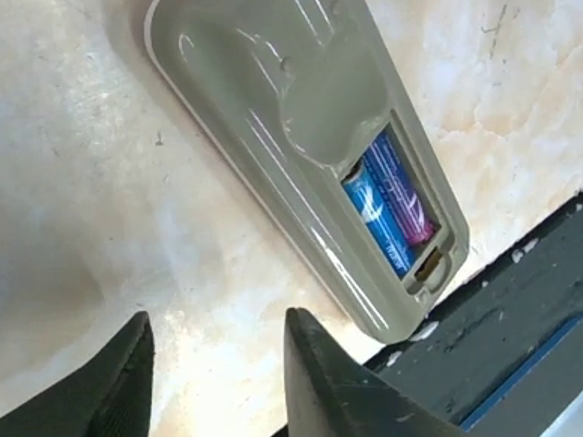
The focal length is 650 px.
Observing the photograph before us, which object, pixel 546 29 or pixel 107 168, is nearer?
pixel 107 168

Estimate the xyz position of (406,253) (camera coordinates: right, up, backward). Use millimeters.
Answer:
(32, -10, -191)

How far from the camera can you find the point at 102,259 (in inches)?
5.77

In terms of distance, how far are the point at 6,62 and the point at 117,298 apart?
0.197 feet

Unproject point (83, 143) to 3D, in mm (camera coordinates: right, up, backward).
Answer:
(-45, 16, -136)

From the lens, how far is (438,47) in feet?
0.675

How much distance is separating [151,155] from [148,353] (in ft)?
0.152

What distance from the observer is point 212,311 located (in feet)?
0.571

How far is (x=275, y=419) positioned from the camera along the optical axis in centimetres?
20.5

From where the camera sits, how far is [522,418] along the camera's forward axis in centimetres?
31.3

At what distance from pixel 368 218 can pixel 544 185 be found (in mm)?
131

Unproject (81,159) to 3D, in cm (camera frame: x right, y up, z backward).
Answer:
(-4.5, 1.3, -13.6)

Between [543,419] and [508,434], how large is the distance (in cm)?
3.2

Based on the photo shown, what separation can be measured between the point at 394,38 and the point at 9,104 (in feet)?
0.369

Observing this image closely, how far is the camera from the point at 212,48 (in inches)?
5.18

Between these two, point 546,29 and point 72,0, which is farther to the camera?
point 546,29

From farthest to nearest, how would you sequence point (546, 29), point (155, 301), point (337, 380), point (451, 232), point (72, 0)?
point (546, 29), point (451, 232), point (155, 301), point (72, 0), point (337, 380)

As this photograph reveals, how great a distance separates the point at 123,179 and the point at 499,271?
7.02 inches

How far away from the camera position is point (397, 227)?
18.5 cm

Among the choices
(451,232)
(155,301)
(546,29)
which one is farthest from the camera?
(546,29)

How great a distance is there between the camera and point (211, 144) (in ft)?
0.520

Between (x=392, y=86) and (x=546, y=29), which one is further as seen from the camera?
(x=546, y=29)

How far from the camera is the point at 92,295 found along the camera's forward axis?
0.484 ft
